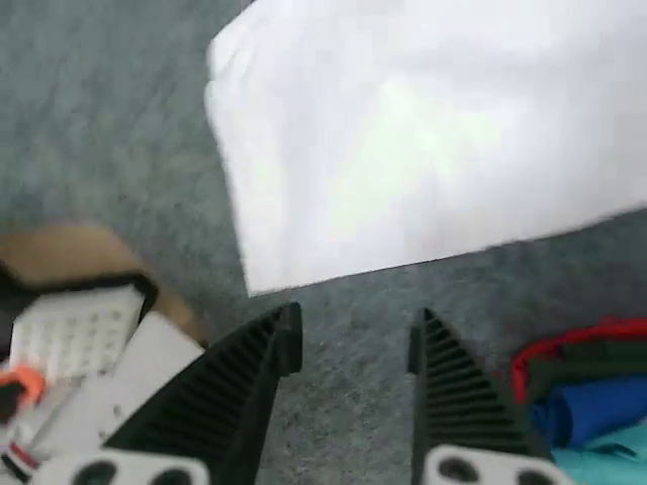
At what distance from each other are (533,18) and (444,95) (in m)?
0.043

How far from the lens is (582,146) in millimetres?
201

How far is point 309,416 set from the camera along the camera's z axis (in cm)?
25.0

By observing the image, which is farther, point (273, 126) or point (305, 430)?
point (305, 430)

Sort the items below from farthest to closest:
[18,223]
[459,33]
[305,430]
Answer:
[305,430], [18,223], [459,33]

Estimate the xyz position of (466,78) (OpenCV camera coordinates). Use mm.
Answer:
(54, -68, 188)

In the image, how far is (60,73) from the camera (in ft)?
0.607

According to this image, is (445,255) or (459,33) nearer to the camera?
(459,33)

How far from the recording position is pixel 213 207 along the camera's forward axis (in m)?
0.209

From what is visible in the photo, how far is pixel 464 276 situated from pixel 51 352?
203 millimetres

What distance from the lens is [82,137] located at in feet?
0.641

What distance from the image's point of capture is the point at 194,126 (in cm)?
19.5

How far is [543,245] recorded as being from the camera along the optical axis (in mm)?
220

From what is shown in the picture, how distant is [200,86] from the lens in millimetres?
189

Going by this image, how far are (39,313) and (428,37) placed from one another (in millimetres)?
220

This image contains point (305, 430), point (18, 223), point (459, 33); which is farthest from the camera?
point (305, 430)

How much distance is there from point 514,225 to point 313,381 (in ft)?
0.422

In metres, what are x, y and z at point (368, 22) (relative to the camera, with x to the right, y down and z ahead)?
(0.013, -0.086, 0.179)

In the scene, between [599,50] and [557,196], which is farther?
[557,196]

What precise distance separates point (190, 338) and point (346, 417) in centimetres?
9.6

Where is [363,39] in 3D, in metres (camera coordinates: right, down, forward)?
(0.012, -0.081, 0.182)

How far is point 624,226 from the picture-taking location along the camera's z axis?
21.6cm

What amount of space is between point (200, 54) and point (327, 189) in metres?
0.076
